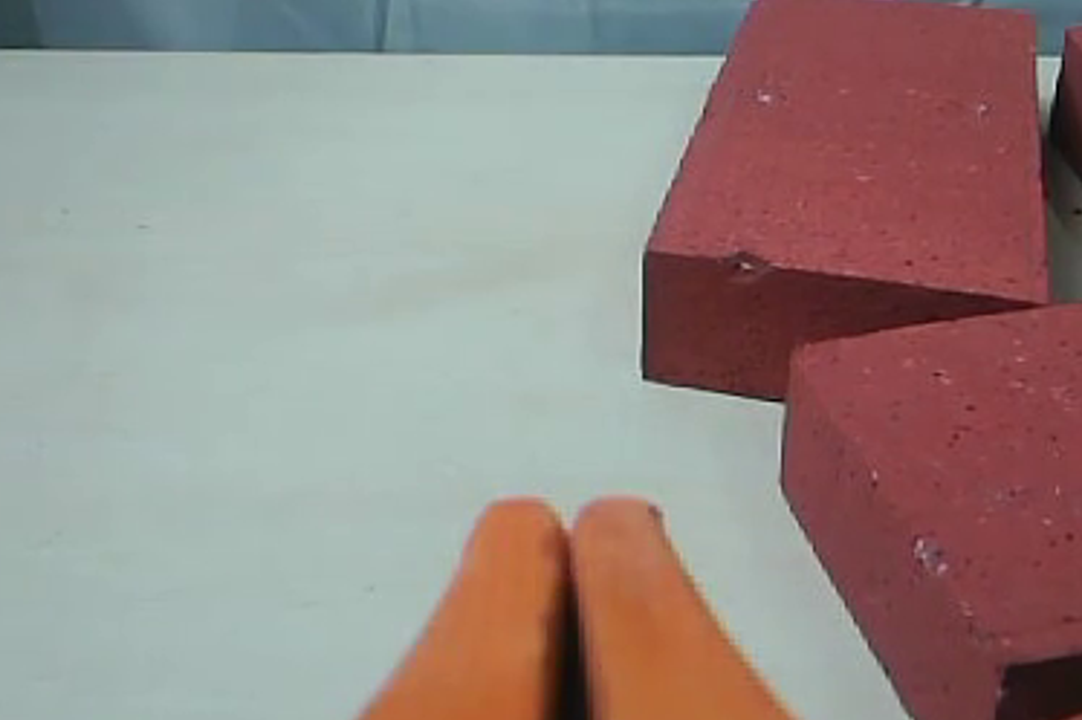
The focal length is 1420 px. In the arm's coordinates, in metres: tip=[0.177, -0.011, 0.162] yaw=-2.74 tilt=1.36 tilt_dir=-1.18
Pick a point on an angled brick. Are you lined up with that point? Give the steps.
Angled brick: pixel (863, 166)
Going straight down, the gripper lands: below the picture
Error right in the picture: about 0.112 m
Error up in the picture: about 0.338 m
Picture right, in the arm's axes = (cos(yaw), sin(yaw)) = (cos(-2.74), sin(-2.74)) = (-0.920, -0.391)
Picture up, in the arm's axes = (-sin(yaw), cos(yaw)) = (0.391, -0.920)
Move = error right * picture right + error up * picture up = 0.112 * (-0.920, -0.391) + 0.338 * (0.391, -0.920) = (0.029, -0.355) m
New position = tip + move = (0.177, -0.011) + (0.029, -0.355) = (0.206, -0.366) m
Length of the move = sqrt(0.029^2 + (-0.355)^2) = 0.356 m
Lined up (within 0.02 m)? 0.356 >= 0.02, so no
